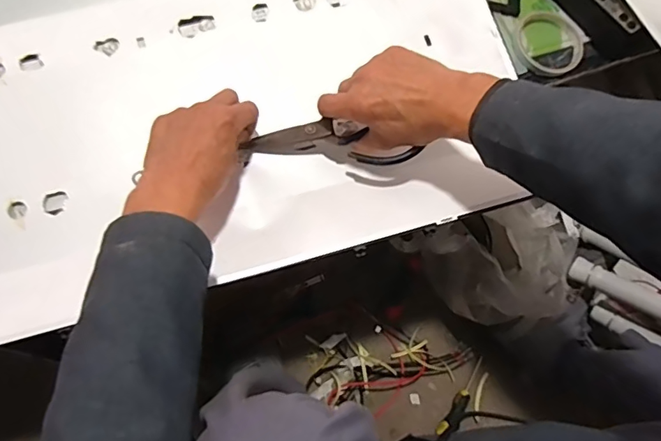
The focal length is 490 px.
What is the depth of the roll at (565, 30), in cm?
60.5
